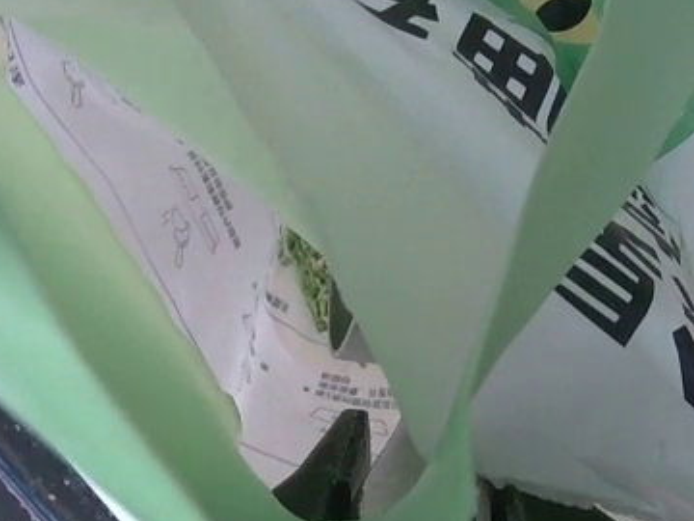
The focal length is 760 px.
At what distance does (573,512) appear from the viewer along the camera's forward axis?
0.289 ft

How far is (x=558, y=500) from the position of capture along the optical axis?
0.093m

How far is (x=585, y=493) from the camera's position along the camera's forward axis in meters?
0.099

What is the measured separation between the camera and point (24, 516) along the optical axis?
0.503 m

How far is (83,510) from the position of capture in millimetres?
469

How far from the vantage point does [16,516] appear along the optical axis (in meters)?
0.508
